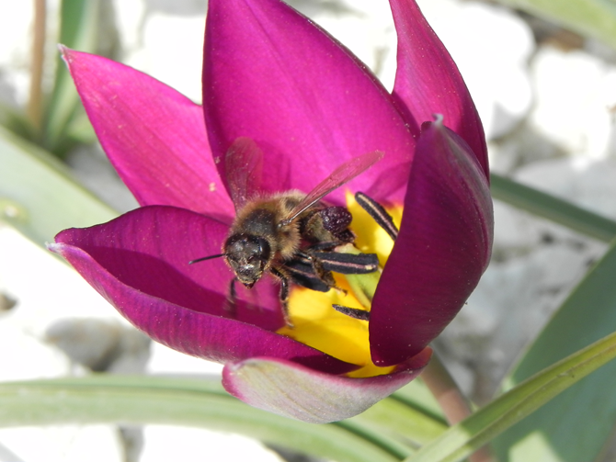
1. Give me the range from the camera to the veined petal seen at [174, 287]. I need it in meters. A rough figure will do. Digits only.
0.11
